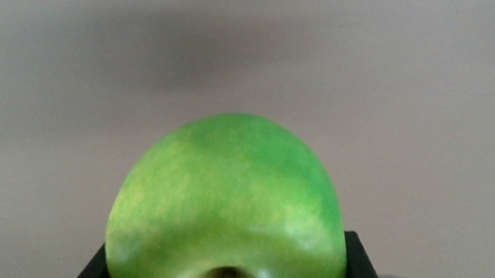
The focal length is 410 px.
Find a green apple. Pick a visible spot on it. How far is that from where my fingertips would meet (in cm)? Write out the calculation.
Where the fingertips would meet: at (234, 244), depth ≈ 16.4 cm
Green apple: at (227, 239), depth ≈ 10.9 cm
Forward = object depth − fingertip depth = 10.9 − 16.4 = -5.5 cm
Right of the fingertips ≈ 0.2 cm
Down from the fingertips ≈ -2.2 cm
Total distance = √(forward² + right² + down²) = √((-5.5)² + 0.2² + (-2.2)²) = 5.9 cm
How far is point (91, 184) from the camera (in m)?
0.506
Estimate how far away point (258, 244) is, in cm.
10.9
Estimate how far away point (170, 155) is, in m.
0.123
